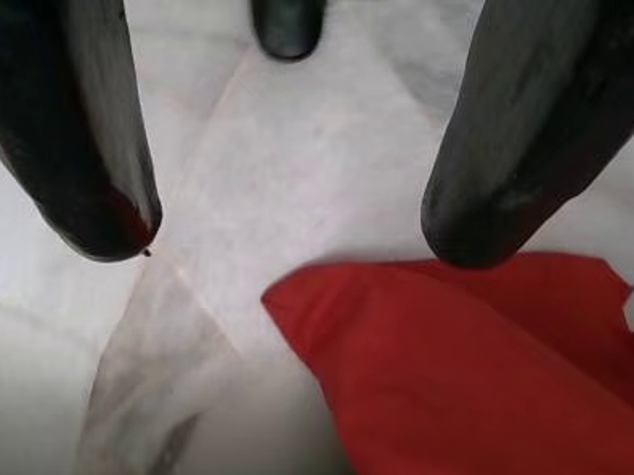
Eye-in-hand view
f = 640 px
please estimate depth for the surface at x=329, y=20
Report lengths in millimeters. roughly 618 millimetres
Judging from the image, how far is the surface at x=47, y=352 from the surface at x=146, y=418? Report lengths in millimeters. roughly 122 millimetres
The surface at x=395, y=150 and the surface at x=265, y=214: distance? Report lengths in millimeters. roughly 144 millimetres
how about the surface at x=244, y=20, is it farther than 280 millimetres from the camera yes
